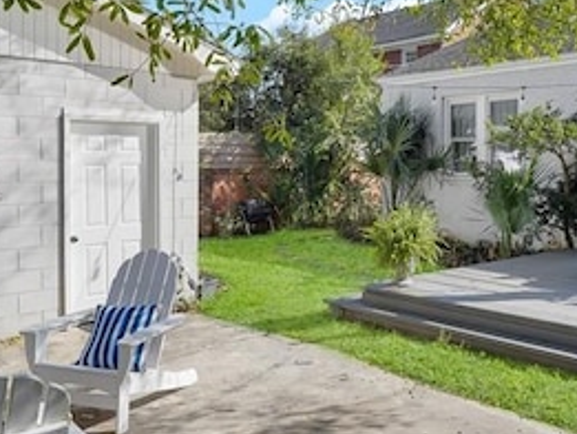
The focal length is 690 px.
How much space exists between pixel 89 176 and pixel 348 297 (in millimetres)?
3414

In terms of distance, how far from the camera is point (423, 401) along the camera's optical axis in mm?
5437

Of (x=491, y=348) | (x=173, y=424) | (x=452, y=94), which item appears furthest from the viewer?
(x=452, y=94)

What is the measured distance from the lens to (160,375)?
18.9 feet

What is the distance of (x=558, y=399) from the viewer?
17.2 ft

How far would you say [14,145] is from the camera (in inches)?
305

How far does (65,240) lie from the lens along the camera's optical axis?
26.6 ft

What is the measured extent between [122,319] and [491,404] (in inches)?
118

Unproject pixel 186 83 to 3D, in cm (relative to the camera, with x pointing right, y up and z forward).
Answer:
(-127, 174, 896)

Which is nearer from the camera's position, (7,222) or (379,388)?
(379,388)

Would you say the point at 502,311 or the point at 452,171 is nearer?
the point at 502,311

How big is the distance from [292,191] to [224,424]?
11.4 meters

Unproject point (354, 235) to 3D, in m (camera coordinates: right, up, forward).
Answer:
(1.48, -0.37, 14.72)

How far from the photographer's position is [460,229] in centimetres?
1382

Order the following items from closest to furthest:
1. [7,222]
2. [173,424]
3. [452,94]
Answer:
[173,424], [7,222], [452,94]

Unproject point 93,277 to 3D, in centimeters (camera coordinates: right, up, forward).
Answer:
(-222, -68, 847)

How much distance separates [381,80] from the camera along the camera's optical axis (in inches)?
602

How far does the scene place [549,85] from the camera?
12.0 metres

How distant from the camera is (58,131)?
8.00 metres

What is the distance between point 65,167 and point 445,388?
4.83 m

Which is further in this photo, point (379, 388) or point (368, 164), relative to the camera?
point (368, 164)

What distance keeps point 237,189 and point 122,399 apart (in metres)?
11.4

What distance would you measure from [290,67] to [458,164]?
6646 mm
